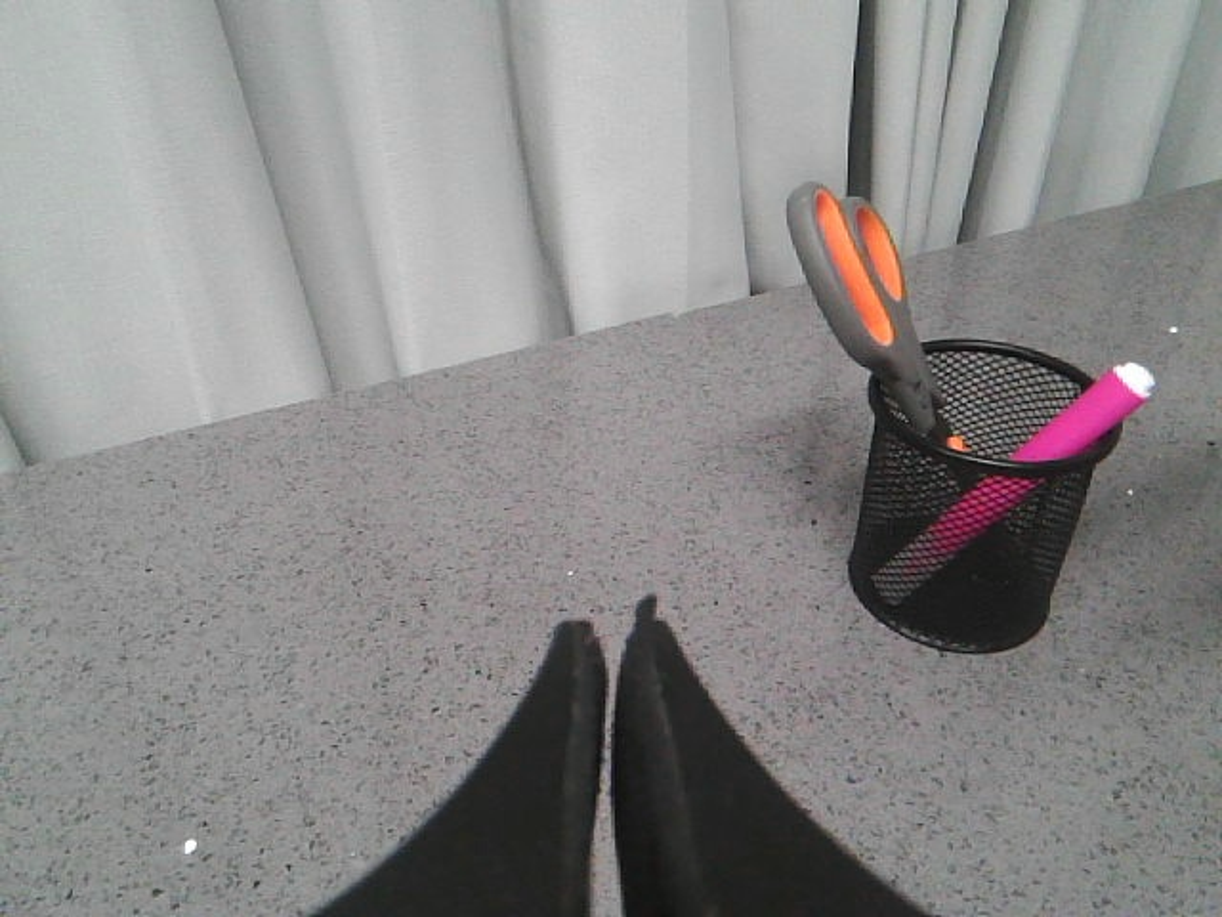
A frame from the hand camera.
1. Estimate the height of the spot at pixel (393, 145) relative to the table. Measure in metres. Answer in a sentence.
Measured up from the table, the spot at pixel (393, 145) is at 0.139m.
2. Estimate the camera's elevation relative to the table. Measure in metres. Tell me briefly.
The camera is 0.293m above the table.
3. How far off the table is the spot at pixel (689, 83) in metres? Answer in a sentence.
Measured up from the table, the spot at pixel (689, 83) is at 0.149m.
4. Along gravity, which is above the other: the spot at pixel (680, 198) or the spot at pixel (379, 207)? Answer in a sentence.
Of the spot at pixel (680, 198) and the spot at pixel (379, 207), the spot at pixel (379, 207) is higher.
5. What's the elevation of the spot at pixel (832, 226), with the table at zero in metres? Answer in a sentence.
Relative to the table, the height of the spot at pixel (832, 226) is 0.154m.
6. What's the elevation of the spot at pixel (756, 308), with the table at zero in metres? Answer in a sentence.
Relative to the table, the height of the spot at pixel (756, 308) is 0.000m.
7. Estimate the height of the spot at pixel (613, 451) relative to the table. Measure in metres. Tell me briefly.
The spot at pixel (613, 451) is 0.000m above the table.
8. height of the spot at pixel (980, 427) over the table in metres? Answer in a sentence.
Relative to the table, the height of the spot at pixel (980, 427) is 0.065m.
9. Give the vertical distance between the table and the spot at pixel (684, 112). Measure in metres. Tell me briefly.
The spot at pixel (684, 112) is 0.133m above the table.
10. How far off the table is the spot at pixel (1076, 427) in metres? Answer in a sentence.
Measured up from the table, the spot at pixel (1076, 427) is at 0.101m.
